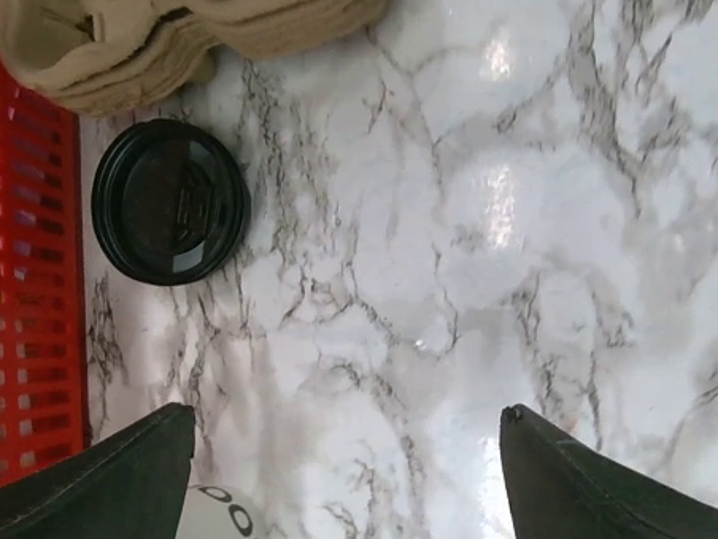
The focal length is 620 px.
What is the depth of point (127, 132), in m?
0.350
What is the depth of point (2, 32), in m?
0.319
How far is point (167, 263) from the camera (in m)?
0.364
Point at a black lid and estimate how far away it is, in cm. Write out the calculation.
Pixel: (170, 199)
Edges: (170, 120), (170, 285)
Apparent size = 285 - 120 = 165 px
True size: about 9.2 cm
Depth = focal length * true size / apparent size = 620 * 9.2 / 165 = 34.6 cm
